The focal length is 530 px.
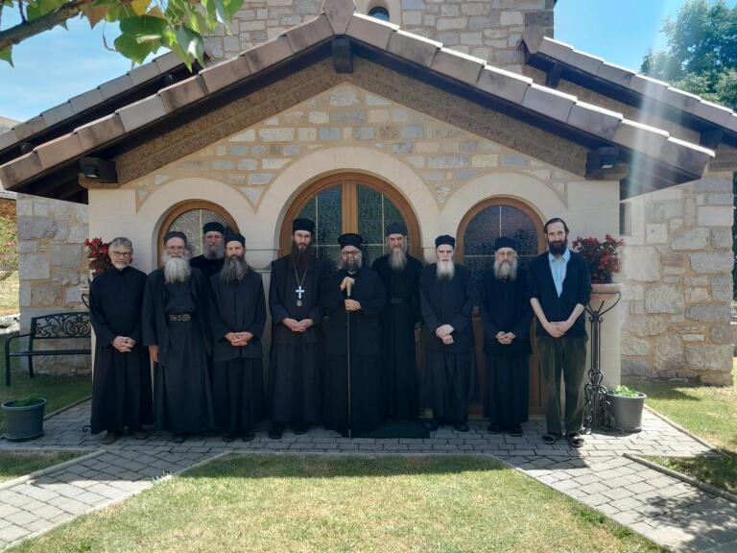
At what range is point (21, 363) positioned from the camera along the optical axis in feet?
30.9

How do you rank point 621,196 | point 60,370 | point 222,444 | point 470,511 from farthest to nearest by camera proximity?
point 60,370 → point 621,196 → point 222,444 → point 470,511

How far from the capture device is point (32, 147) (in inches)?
319

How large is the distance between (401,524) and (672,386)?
6082mm

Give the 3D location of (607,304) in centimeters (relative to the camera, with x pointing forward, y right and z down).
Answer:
(558, 251, 30)

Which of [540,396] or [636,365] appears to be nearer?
[540,396]

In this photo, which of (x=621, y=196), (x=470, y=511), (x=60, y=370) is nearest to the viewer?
(x=470, y=511)

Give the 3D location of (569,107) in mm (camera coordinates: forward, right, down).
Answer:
(5098, 1925, -1622)

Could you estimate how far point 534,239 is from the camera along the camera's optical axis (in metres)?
6.06

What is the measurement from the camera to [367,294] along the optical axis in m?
5.51

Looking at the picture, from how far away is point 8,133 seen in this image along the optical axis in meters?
7.83

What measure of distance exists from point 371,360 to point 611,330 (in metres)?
2.58

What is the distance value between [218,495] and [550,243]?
3.80 m

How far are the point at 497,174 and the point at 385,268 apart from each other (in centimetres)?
163

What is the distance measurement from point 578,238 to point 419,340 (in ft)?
6.76

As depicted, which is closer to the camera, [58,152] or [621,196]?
[58,152]

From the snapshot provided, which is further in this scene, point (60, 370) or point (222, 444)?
point (60, 370)

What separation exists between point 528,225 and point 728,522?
338 cm

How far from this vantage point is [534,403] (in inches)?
237

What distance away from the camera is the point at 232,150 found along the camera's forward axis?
6055 mm

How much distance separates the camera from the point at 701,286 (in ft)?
26.2

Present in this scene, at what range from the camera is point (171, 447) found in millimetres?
5133

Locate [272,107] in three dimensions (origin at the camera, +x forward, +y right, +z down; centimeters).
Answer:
(602, -109, -192)
